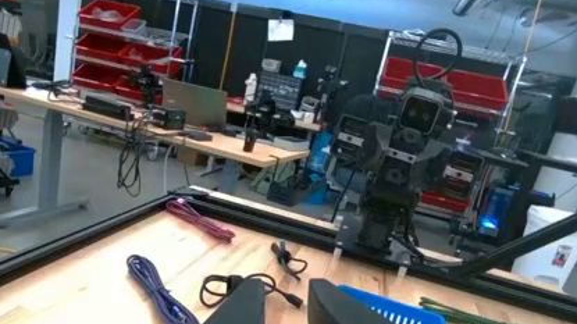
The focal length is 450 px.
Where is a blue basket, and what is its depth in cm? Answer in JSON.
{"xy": [20, 152], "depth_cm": 329.2}
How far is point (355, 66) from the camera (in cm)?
486.2
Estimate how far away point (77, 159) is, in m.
4.083
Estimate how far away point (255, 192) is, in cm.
259.7
